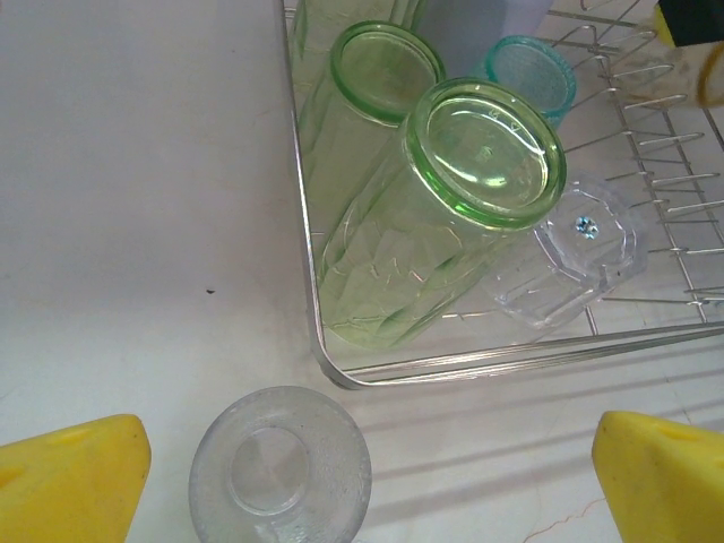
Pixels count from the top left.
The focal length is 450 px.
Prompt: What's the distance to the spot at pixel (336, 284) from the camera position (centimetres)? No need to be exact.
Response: 22 centimetres

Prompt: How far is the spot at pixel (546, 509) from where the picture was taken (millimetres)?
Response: 282 millimetres

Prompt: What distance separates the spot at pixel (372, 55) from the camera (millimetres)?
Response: 220 millimetres

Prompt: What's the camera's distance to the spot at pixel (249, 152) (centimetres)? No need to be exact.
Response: 31 centimetres

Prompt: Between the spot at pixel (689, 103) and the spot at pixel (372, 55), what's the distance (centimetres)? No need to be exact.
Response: 43 centimetres

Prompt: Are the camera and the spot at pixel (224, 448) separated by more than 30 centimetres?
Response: no

